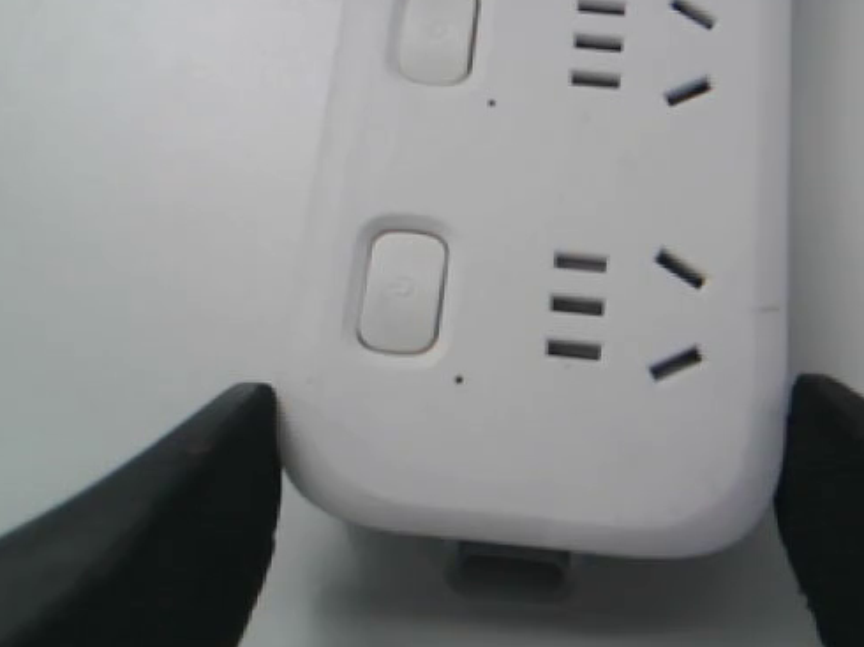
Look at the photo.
Q1. Relative move from jaws to the power strip near column 543, row 311? Roughly is fine.
A1. Right by 0 cm / up by 3 cm / back by 0 cm

